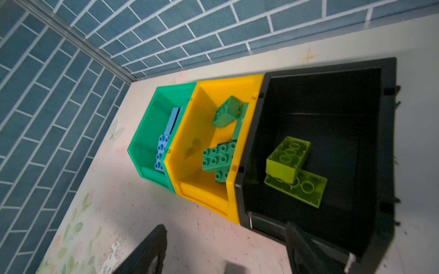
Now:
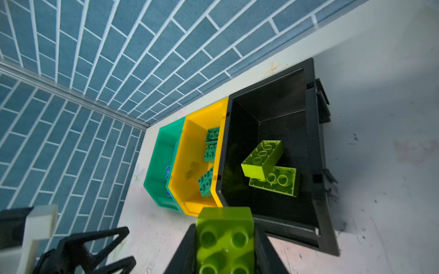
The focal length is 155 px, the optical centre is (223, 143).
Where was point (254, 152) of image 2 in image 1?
[279, 148]
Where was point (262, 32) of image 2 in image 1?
[308, 9]
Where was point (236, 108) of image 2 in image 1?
[271, 92]
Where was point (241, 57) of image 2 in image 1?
[271, 32]
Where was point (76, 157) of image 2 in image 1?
[35, 92]
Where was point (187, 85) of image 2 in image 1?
[195, 45]
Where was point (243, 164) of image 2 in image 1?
[269, 160]
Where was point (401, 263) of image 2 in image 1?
out of view
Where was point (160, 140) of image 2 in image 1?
[156, 102]
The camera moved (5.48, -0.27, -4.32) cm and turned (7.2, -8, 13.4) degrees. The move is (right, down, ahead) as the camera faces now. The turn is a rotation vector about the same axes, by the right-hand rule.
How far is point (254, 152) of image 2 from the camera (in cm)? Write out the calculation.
Same point in image 1: (279, 148)
Lens distortion: small
With the camera's turn undone = (279, 148) rotated by (-7.2, 8, -13.4) degrees = (307, 152)
Shift in x = 307 - 254 = 53 px
Pixels from centre = 307 - 223 = 84 px
Depth = (focal length · move right - pixels from centre · move ahead) / shift = (155 · 5.48 - 84 · (-4.32)) / 53 = (849.4 - (-362.88)) / 53 = 1212.28 / 53 = 22.9 cm
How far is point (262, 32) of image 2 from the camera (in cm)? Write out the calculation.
Same point in image 1: (308, 9)
Lens distortion: small, but non-square pixels can throw off triangulation
Depth ≈ 32.4 cm
